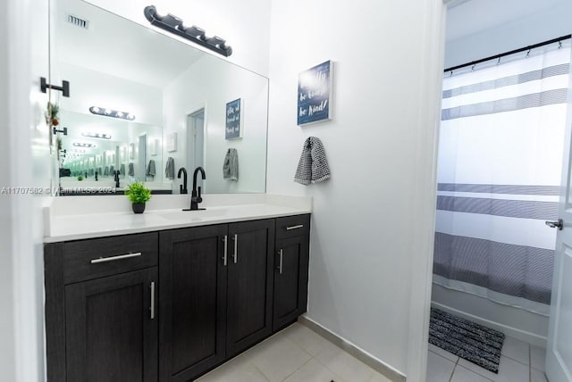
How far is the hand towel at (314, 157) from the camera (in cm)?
176.8
